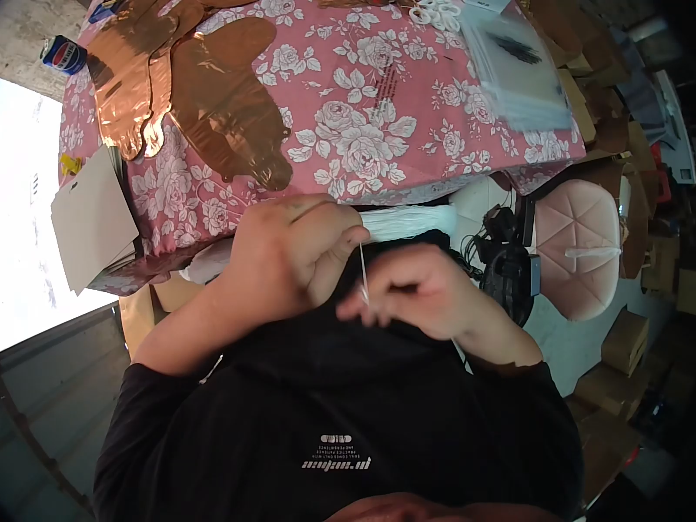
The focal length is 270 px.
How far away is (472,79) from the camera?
0.301m

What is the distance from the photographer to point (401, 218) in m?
0.496

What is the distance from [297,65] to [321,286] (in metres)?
0.289

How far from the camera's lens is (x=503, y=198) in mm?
687

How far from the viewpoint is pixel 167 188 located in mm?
280

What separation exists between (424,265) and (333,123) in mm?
202

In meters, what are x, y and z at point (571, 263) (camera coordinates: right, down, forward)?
(0.681, 0.014, 0.600)

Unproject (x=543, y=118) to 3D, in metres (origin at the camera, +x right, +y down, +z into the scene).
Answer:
(0.345, -0.238, 0.319)

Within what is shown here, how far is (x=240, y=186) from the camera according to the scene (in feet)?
0.955

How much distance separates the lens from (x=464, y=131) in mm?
310

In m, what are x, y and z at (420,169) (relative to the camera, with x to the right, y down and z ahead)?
(0.092, -0.113, 0.312)

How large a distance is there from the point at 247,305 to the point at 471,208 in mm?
652

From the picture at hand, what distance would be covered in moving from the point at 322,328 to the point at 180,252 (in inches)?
12.36

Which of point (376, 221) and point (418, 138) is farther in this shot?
point (376, 221)

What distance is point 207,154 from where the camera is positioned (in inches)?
11.06

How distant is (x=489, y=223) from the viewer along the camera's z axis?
0.684m

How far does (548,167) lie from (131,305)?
1348 mm

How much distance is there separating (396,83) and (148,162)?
0.354 metres

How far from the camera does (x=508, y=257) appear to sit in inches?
28.48

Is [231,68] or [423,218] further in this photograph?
[423,218]
